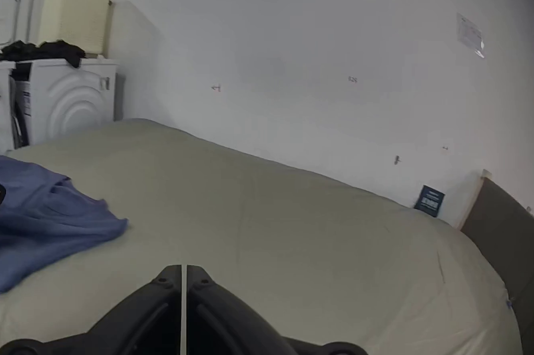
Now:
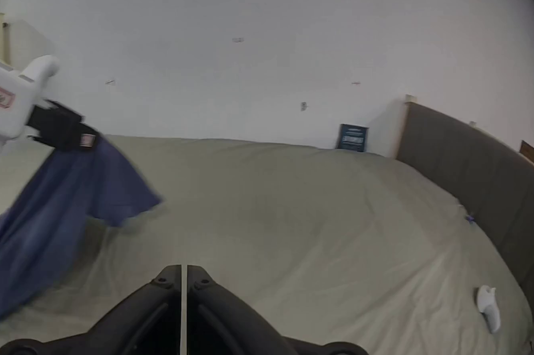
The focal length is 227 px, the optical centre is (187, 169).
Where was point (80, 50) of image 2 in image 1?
[189, 48]
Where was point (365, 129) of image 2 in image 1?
[442, 195]
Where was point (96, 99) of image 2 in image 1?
[196, 101]
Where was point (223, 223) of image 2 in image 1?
[335, 266]
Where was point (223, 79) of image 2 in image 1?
[330, 114]
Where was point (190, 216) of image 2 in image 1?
[306, 253]
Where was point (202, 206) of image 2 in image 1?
[315, 244]
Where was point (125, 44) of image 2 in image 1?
[239, 54]
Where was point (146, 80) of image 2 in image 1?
[254, 95]
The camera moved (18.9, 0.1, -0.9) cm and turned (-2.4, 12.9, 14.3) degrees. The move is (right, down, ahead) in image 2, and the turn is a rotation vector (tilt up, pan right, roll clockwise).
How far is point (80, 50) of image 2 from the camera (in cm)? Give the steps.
Same point in image 1: (189, 48)
Lens distortion: too large to triangulate
Estimated depth ≈ 104.0 cm
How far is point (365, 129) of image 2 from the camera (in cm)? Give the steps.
Same point in image 1: (442, 195)
Lens distortion: too large to triangulate
Estimated depth ≈ 93.6 cm
